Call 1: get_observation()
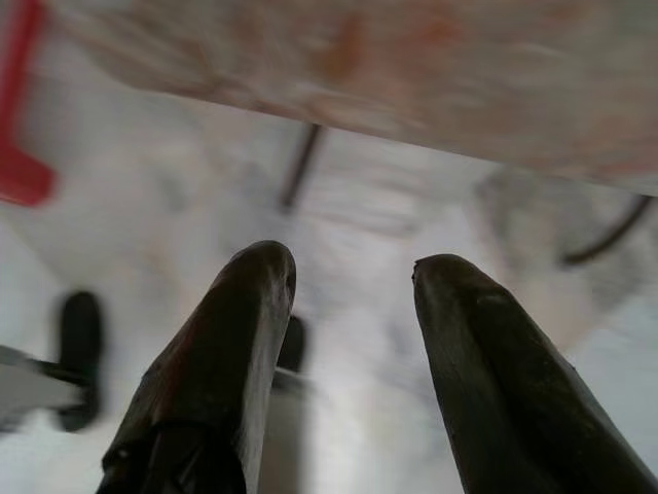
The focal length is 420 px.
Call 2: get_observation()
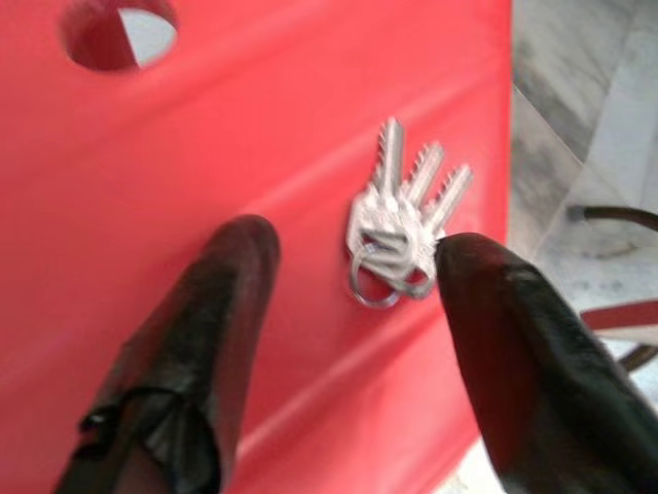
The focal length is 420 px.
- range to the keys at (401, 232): 12 cm.
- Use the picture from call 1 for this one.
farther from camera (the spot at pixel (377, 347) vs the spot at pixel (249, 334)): The spot at pixel (377, 347).
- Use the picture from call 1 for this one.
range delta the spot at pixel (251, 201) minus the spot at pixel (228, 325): 58 cm.
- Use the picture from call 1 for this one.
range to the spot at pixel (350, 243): 66 cm.
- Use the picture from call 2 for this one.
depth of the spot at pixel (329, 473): 11 cm.
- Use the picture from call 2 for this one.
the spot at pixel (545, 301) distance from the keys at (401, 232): 6 cm.
